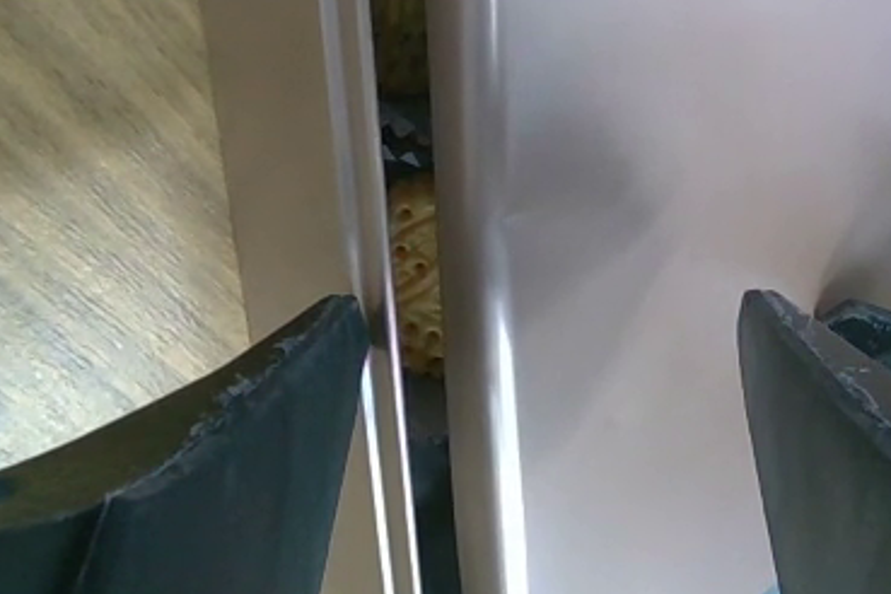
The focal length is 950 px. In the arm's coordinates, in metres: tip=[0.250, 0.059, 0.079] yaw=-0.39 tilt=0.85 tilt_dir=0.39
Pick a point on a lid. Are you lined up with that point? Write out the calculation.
Lid: at (725, 13)
Where the gripper would land if lowered vertically: (540, 311)
Error right in the image ≈ 0.040 m
Error up in the image ≈ 0.044 m
Image right, in the arm's axes = (cos(yaw), sin(yaw)) = (cos(-0.39), sin(-0.39)) = (0.925, -0.380)
Image up, in the arm's axes = (-sin(yaw), cos(yaw)) = (0.380, 0.925)
Move = error right × image right + error up × image up = 0.040 × (0.925, -0.380) + 0.044 × (0.380, 0.925) = (0.054, 0.026) m
New position = tip + move = (0.250, 0.059) + (0.054, 0.026) = (0.304, 0.085) m
Length of the move = √(0.054² + 0.026²) = 0.060 m
Lined up (within 0.02 m)? 0.060 ≥ 0.02, so no
